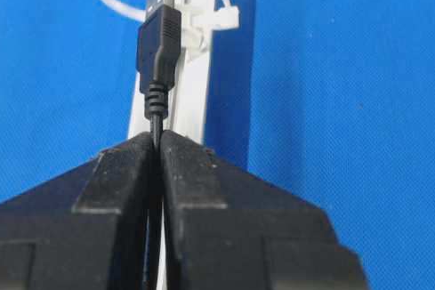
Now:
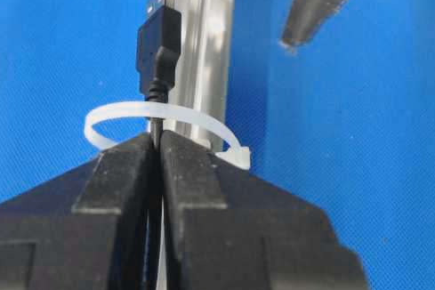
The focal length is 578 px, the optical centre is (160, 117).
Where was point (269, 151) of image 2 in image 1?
[259, 31]
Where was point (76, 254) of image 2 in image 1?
on the gripper
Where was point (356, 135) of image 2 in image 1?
[336, 19]
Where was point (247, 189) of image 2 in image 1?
on the gripper
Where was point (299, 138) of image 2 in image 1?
[285, 20]
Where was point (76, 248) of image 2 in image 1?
on the gripper
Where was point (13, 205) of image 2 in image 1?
on the gripper
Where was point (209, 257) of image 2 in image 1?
on the gripper
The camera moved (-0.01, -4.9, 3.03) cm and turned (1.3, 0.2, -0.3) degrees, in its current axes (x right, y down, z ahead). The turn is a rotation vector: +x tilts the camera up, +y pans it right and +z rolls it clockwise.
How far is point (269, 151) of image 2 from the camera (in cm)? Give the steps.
Same point in image 1: (259, 31)
Lens distortion: small
With the camera's turn undone = (259, 31) rotated by (-1.3, -0.2, 0.3) degrees = (257, 45)
Disparity in y = 45 - 151 = -106 px
Pixels from centre = 45 - 117 = -72 px
Depth = (focal length * move down - pixels from centre * move ahead) / disparity = (578 * (-4.9) - (-72) * 3.03) / (-106) = (-2832.2 - (-218.16)) / (-106) = -2614.04 / (-106) = 24.7 cm
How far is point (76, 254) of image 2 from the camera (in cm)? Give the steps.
Same point in image 1: it moves with the camera, so can't triangulate
Estimated depth: about 8.3 cm
